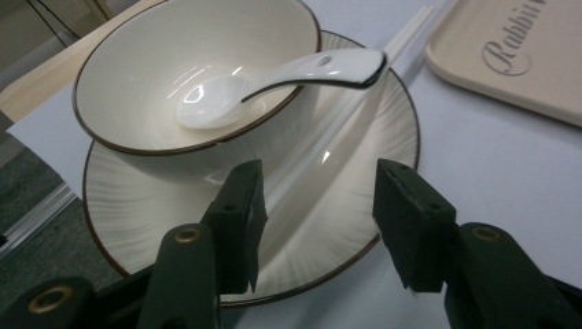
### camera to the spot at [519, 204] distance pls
Roughly 15.3 cm from the viewpoint.

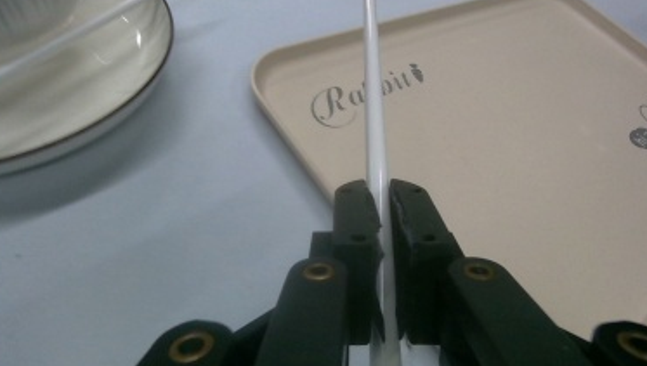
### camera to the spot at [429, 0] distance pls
Roughly 34.4 cm from the viewpoint.

